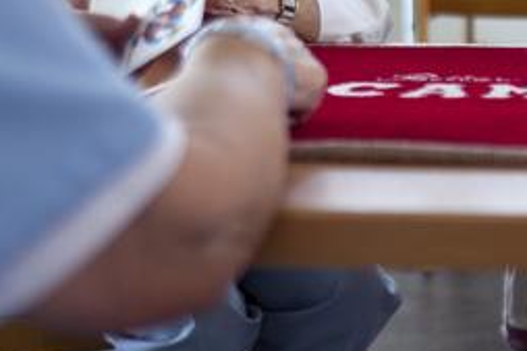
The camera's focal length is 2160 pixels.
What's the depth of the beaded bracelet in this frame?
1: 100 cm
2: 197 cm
2
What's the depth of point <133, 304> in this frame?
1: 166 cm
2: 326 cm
1
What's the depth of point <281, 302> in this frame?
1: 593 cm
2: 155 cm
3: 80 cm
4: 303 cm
4
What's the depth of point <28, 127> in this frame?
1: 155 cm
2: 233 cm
1
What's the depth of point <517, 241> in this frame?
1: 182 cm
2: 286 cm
1
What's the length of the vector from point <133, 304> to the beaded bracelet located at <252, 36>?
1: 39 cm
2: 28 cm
1
